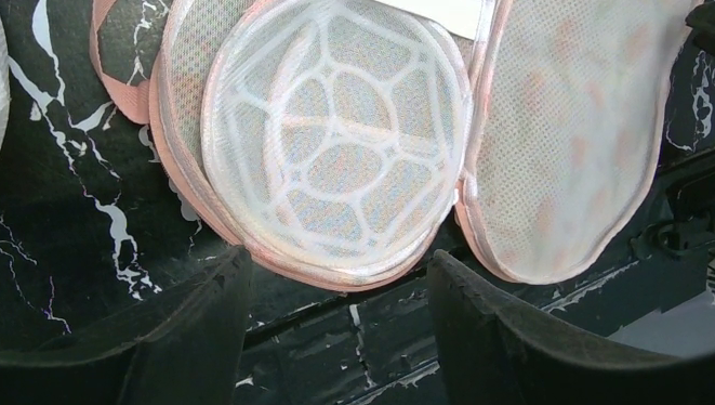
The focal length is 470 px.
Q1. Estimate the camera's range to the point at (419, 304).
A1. 0.309 meters

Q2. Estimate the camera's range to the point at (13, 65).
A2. 0.193 meters

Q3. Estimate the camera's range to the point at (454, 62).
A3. 0.257 meters

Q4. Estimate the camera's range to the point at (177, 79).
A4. 0.199 meters

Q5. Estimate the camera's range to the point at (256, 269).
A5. 0.255 meters

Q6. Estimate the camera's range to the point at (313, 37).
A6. 0.232 meters

